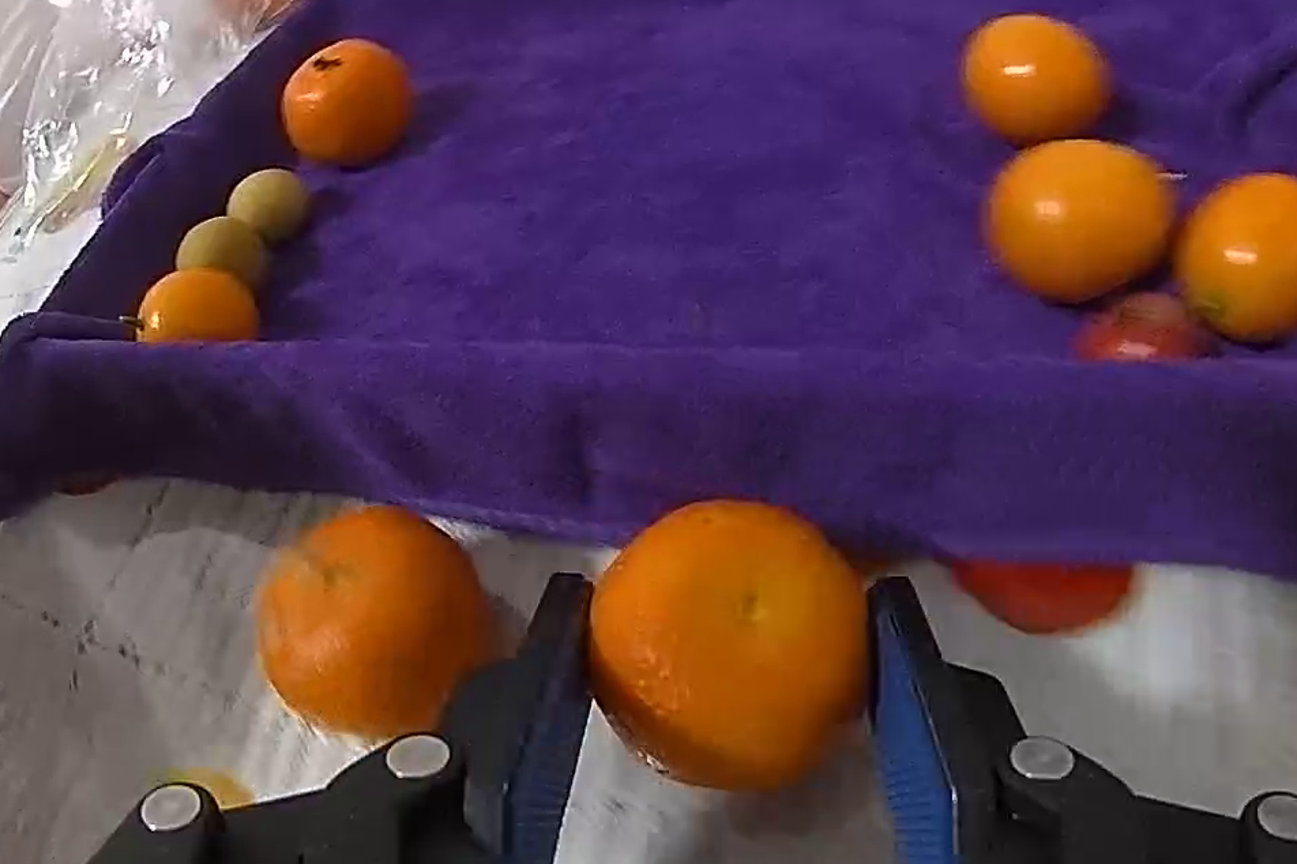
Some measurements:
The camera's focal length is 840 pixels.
Of the red fruit at 1143,325 and the purple towel at 713,113, the one in front from the camera's view is the red fruit.
The width across the big orange at 730,642 works out to 3.6 centimetres.
